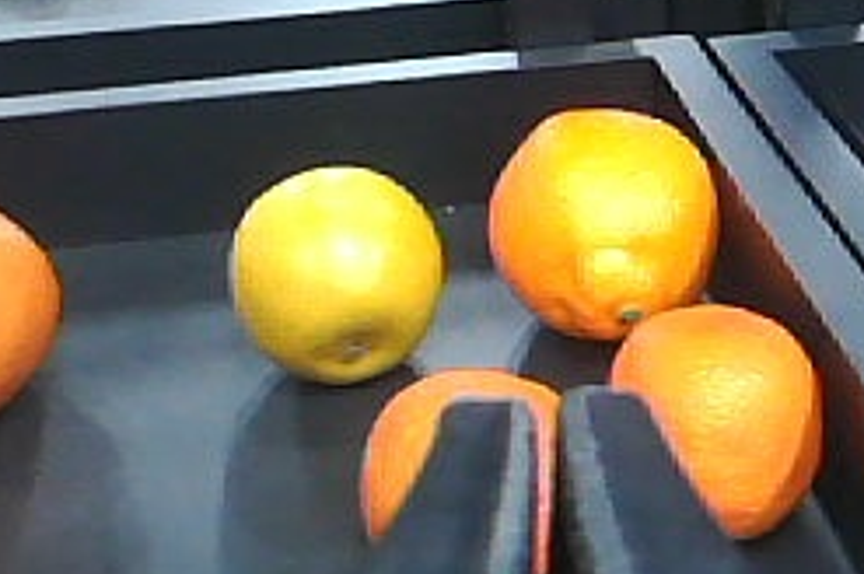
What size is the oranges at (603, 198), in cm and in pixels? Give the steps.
True span ≈ 9.4 cm
Opposite edges: (603, 110), (603, 341)
Span in pixels = 341 - 110 = 231 px
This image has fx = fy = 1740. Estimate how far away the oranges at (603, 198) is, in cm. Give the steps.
Distance = focal length × true span / span in pixels = 1740 × 9.4 / 231 = 70.8 cm
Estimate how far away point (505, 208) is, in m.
0.71
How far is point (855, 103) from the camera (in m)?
0.84
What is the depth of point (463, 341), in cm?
72.4
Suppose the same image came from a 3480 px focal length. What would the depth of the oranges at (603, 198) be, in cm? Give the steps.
Distance = focal length × true span / span in pixels = 3480 × 9.4 / 231 = 141.6 cm
